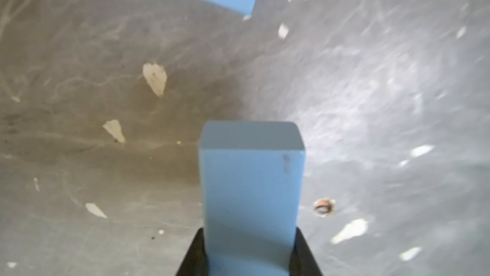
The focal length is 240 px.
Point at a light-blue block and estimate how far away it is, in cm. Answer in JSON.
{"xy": [251, 155], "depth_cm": 6.6}
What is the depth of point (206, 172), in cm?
6.8
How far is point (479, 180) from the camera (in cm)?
11.8
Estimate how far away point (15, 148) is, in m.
0.108
